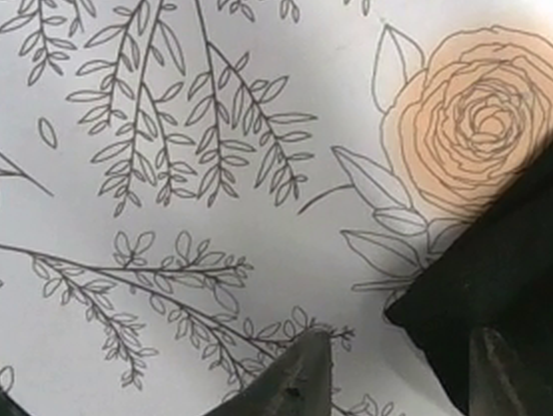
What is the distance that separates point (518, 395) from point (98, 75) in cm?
9.5

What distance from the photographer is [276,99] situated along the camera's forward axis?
15.1 cm

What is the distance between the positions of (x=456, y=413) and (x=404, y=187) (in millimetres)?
55

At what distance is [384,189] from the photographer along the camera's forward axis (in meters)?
0.155

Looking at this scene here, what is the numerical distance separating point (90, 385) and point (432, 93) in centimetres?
9.4

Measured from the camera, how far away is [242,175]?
0.512ft

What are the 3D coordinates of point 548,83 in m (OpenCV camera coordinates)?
(0.052, -0.024, 0.147)

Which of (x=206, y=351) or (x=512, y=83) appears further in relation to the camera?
(x=206, y=351)

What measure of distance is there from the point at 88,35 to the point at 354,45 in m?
0.048

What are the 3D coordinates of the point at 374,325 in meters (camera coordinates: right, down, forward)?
(0.021, 0.025, 0.165)

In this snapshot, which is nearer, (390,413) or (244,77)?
(244,77)

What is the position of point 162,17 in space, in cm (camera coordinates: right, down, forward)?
(-2.0, -3.4, 14.7)

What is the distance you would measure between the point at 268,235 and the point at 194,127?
0.026m

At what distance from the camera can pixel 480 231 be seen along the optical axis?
15.5 centimetres

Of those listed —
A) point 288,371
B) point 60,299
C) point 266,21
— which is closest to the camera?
point 288,371

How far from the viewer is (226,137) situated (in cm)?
15.4

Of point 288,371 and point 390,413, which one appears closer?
point 288,371

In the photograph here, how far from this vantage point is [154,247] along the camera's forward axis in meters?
0.162

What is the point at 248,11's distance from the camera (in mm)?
146

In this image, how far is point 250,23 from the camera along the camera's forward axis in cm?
14.6

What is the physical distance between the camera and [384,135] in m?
0.152

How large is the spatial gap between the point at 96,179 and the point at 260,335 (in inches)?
1.78

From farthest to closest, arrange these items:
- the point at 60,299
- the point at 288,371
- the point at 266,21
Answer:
1. the point at 60,299
2. the point at 266,21
3. the point at 288,371
